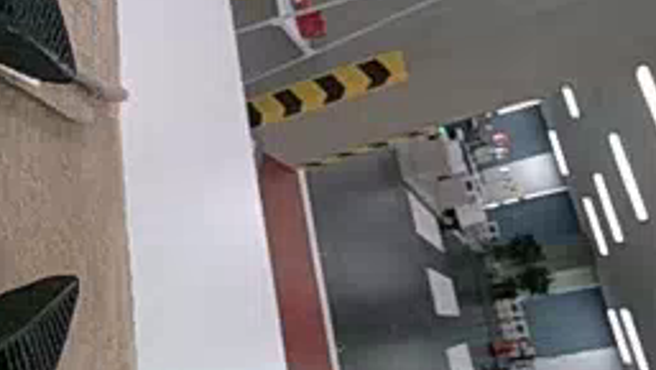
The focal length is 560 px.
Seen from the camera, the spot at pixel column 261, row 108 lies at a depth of 236 centimetres.
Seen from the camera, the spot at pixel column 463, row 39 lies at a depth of 211 centimetres.
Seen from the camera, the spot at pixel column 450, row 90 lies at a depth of 246 centimetres.
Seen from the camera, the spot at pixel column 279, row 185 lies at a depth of 295 centimetres.
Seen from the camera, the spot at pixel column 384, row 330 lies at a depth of 416 centimetres.
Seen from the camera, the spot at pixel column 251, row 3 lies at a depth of 247 centimetres.
